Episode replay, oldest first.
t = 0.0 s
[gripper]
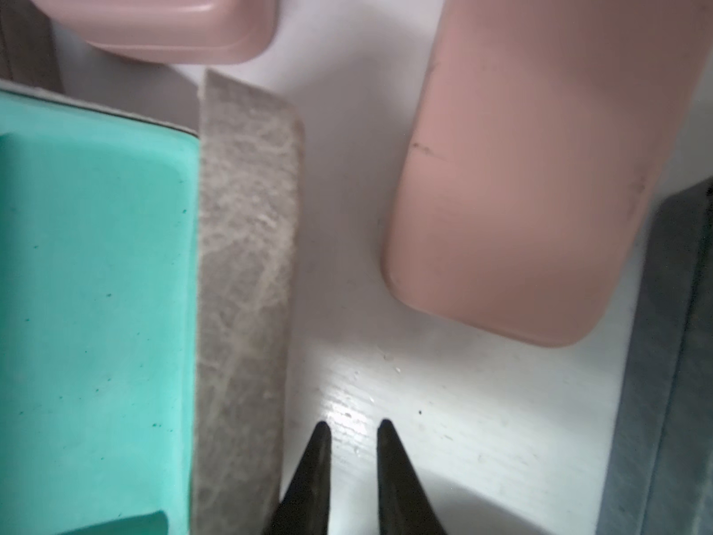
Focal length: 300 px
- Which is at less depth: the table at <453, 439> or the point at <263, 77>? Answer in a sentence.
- Between the table at <453, 439> and the point at <263, 77>, the one more in the foreground is the point at <263, 77>.
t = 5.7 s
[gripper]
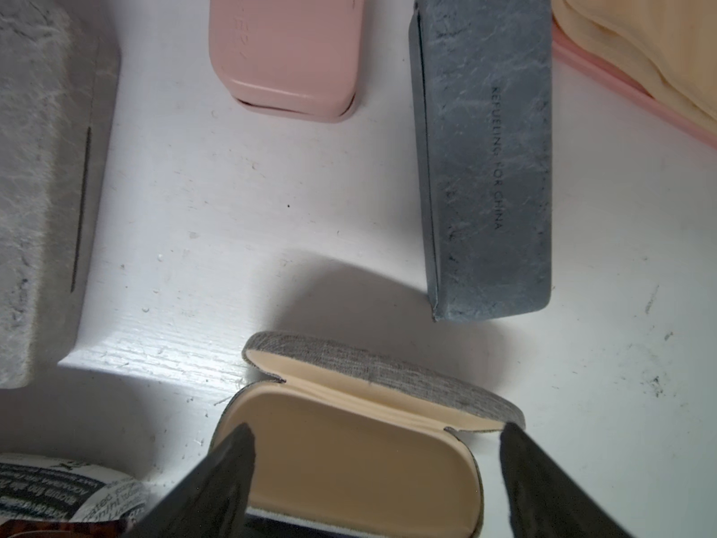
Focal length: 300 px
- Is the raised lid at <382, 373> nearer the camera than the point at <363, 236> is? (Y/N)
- Y
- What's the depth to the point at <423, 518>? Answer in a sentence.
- Judging by eye, the point at <423, 518> is 15.7 cm from the camera.
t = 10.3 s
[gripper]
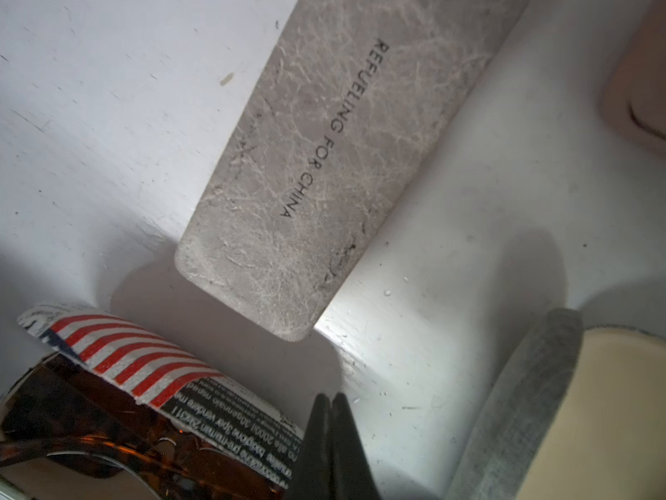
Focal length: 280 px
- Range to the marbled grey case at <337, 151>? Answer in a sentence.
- From the viewpoint of this photo, the marbled grey case at <337, 151> is 10.3 cm away.
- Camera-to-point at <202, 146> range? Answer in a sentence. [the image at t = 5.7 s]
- The estimated depth of the point at <202, 146> from the camera is 16.6 cm.
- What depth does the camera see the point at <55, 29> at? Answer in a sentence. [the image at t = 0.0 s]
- From where the picture was taken, the point at <55, 29> is about 10.4 cm away.
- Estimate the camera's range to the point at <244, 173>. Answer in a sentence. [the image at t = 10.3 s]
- The depth of the point at <244, 173> is 10.5 cm.
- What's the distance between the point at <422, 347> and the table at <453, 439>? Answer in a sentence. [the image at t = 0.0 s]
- The Euclidean distance from the point at <422, 347> to the table at <453, 439> measures 4.1 cm.
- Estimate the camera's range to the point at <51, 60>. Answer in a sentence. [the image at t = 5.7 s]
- The point at <51, 60> has a depth from the camera of 12.6 cm.
